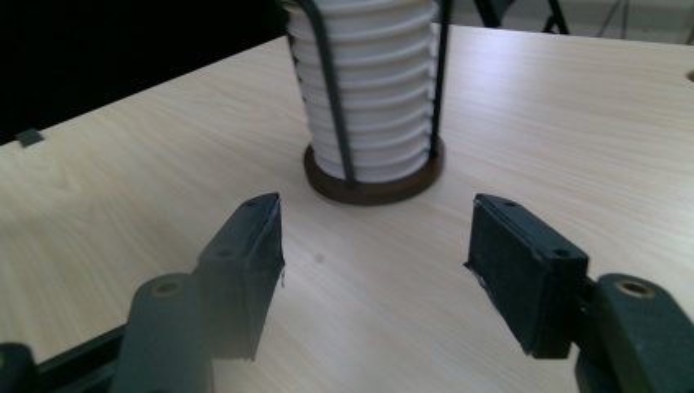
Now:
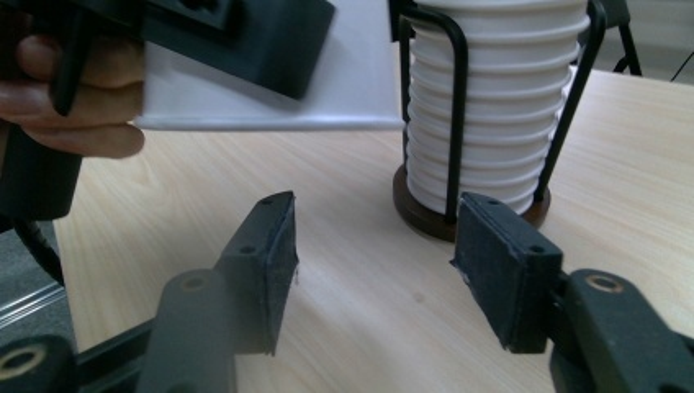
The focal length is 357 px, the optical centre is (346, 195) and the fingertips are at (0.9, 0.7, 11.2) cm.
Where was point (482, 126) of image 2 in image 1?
[358, 92]
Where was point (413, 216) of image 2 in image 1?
[322, 187]
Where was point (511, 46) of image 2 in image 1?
[364, 14]
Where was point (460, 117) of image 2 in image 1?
[334, 86]
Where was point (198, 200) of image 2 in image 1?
[120, 199]
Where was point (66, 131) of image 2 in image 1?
out of view
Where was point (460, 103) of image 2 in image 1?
[331, 73]
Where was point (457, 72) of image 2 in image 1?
[320, 44]
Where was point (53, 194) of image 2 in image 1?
out of view
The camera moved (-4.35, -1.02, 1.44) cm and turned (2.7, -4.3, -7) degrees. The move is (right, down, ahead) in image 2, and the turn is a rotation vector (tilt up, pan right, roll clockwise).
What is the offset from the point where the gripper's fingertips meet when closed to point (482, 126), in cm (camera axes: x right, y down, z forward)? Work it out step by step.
In image 1: (358, 92)
Lens distortion: small
With the camera's turn undone = (358, 92) rotated by (-2.7, 4.3, 7) degrees = (396, 113)
Disparity in x = 396 − 482 = -86 px
Pixels from centre = 396 − 346 = 50 px
Depth = (focal length × move right − pixels from centre × move ahead) ÷ disparity = (357 × (-4.35) − 50 × 1.44) ÷ (-86) = (-1552.95 − 72) ÷ (-86) = -1624.95 ÷ (-86) = 18.9 cm
Right of the camera = (x − centre x) × depth ÷ focal length = (482 − 346) × 18.9 ÷ 357 = 7.2 cm
Down from the camera = (y − centre y) × depth ÷ focal length = (126 − 195) × 18.9 ÷ 357 = -3.7 cm
From the fingertips = (right, down, depth) − fingertips = (7.2, -3.7, 18.9) − (0.9, 0.7, 11.2) = (6.3, -4.4, 7.7) cm
Between the fingers? no
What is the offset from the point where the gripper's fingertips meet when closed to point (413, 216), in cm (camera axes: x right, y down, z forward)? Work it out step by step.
In image 1: (322, 187)
Lens distortion: small
With the camera's turn undone = (322, 187) rotated by (-2.7, 4.3, 7) degrees = (349, 203)
Disparity in x = 349 − 413 = -64 px
Pixels from centre = 349 − 346 = 3 px
Depth = (focal length × move right − pixels from centre × move ahead) ÷ disparity = (357 × (-4.35) − 3 × 1.44) ÷ (-64) = (-1552.95 − 4.32) ÷ (-64) = -1557.27 ÷ (-64) = 24.3 cm
Right of the camera = (x − centre x) × depth ÷ focal length = (413 − 346) × 24.3 ÷ 357 = 4.6 cm
Down from the camera = (y − centre y) × depth ÷ focal length = (216 − 195) × 24.3 ÷ 357 = 1.4 cm
From the fingertips = (right, down, depth) − fingertips = (4.6, 1.4, 24.3) − (0.9, 0.7, 11.2) = (3.7, 0.7, 13.1) cm
Between the fingers? no
